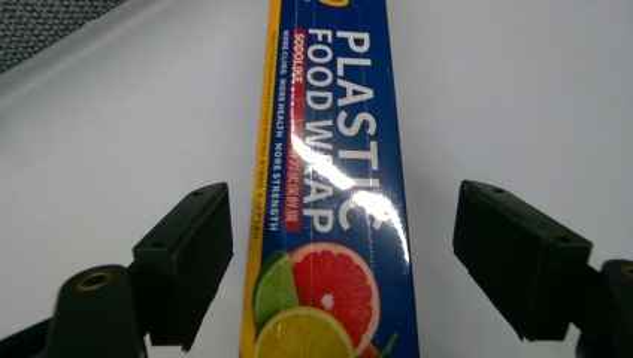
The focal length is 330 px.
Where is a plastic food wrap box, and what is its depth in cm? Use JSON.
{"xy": [330, 302], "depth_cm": 9.7}
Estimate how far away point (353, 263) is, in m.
0.102
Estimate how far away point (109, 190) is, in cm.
17.0
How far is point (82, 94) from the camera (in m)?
0.192
